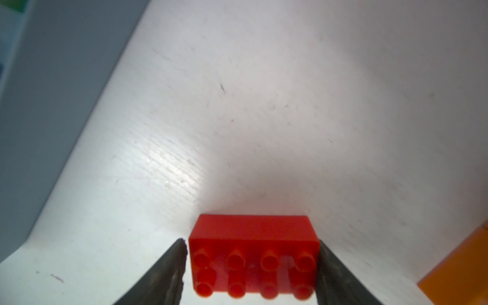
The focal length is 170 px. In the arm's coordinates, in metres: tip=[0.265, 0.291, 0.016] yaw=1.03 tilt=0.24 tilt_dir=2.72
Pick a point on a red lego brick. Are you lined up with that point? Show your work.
Red lego brick: at (251, 253)
Going straight down, the gripper lands at: (246, 248)
Gap right in the picture: about 0.003 m
Gap up in the picture: about 0.008 m, ignoring height (the point only appears below the landing spot because of the viewpoint)
Picture right, in the arm's axes = (cos(yaw), sin(yaw)) = (cos(1.03), sin(1.03)) = (0.515, 0.857)
Picture up, in the arm's axes = (-sin(yaw), cos(yaw)) = (-0.857, 0.515)
Move = gap right * picture right + gap up * picture up = 0.003 * (0.515, 0.857) + 0.008 * (-0.857, 0.515) = (-0.005, 0.007) m
Goal = tip + move = (0.265, 0.291) + (-0.005, 0.007) = (0.260, 0.298) m
Length of the move = sqrt((-0.005)^2 + 0.007^2) = 0.009 m
Lined up (within 0.02 m)? 0.009 < 0.02, so yes
